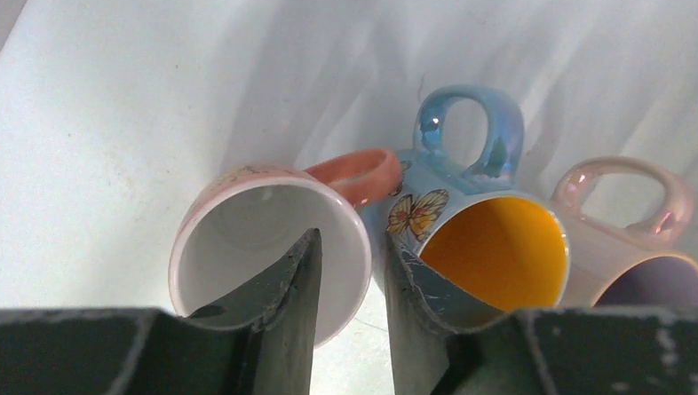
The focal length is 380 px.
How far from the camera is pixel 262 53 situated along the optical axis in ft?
0.738

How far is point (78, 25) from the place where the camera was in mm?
201

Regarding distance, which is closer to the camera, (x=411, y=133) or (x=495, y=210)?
(x=495, y=210)

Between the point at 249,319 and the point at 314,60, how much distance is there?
7.64 inches

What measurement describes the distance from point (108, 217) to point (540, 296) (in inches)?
9.73

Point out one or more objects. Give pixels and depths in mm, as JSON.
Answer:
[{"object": "pink mug", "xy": [251, 228], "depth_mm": 237}]

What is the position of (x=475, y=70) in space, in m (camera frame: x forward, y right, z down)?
(0.258, 0.087, -0.087)

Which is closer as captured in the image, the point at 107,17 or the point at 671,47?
the point at 107,17

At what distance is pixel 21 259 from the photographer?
8.98 inches

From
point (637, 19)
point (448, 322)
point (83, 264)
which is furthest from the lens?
point (637, 19)

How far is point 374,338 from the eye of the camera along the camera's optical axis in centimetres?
30.3

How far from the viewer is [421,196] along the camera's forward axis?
6.98 inches

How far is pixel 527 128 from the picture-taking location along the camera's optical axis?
11.05 inches

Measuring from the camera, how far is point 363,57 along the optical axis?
238 mm

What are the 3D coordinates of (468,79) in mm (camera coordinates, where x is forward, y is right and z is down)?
(259, 82, -81)

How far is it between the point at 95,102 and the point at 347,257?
0.169m

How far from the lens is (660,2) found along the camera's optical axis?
0.908 ft

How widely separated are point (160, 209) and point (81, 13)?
4.45 inches
